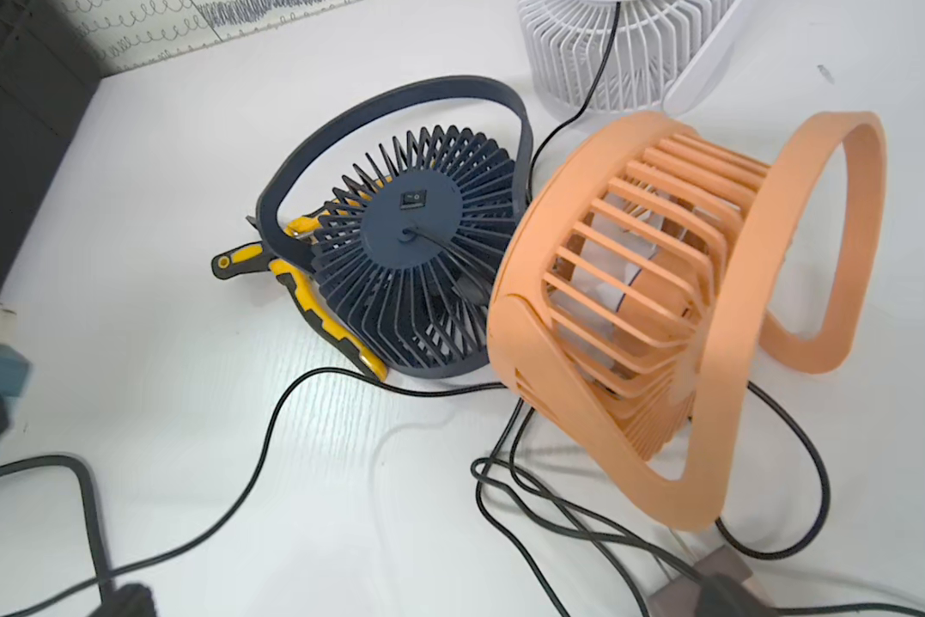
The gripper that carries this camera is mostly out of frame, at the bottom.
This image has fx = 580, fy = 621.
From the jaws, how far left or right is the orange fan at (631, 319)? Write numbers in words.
right seven centimetres

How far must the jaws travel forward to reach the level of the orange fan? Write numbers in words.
eleven centimetres

